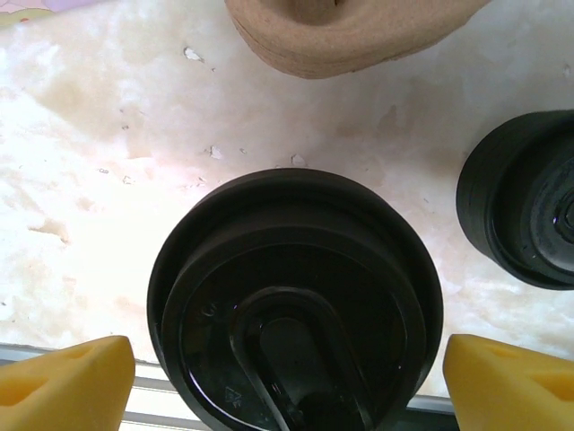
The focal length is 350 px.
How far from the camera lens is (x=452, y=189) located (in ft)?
0.666

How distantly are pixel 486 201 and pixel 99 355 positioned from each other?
17.2cm

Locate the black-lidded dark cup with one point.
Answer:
(296,306)

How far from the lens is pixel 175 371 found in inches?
4.10

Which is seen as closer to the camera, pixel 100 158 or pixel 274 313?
pixel 274 313

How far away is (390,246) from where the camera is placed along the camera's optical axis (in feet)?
0.314

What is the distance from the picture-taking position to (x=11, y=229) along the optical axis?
219mm

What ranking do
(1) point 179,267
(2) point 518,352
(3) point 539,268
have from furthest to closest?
1. (3) point 539,268
2. (1) point 179,267
3. (2) point 518,352

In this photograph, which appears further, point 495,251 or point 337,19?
point 495,251

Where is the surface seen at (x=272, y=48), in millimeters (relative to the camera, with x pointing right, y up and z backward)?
(-5, 57, -118)

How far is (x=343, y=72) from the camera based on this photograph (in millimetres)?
145

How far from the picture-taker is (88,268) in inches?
8.78

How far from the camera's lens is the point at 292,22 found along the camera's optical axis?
108mm

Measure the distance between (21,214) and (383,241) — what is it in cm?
22.6

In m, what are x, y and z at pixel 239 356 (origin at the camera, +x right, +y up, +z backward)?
(-0.013, -0.037, -0.094)

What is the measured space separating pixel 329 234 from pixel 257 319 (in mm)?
29

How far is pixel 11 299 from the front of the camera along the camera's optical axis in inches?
9.06

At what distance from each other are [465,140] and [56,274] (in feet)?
0.859
